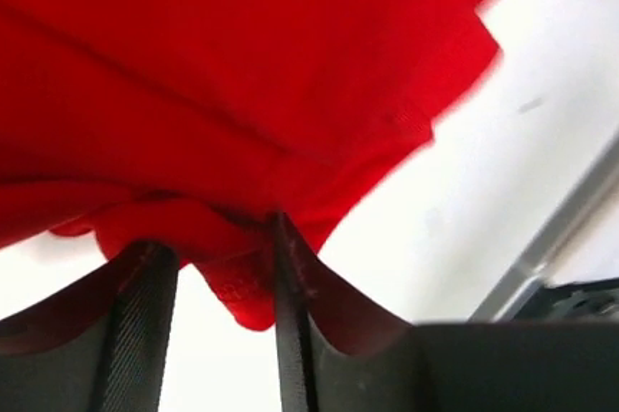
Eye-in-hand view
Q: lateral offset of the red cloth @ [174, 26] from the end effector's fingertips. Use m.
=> Left by 0.008 metres
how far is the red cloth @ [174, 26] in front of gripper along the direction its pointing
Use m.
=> 0.009 metres
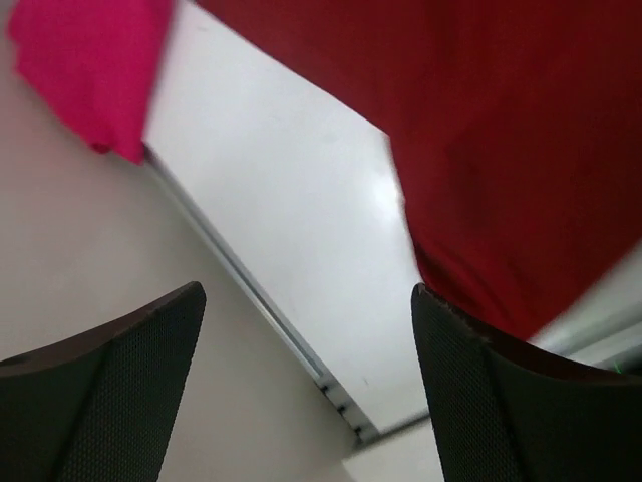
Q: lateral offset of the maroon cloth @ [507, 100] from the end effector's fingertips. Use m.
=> Right by 0.128 metres
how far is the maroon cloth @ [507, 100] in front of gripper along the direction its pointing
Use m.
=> 0.157 metres
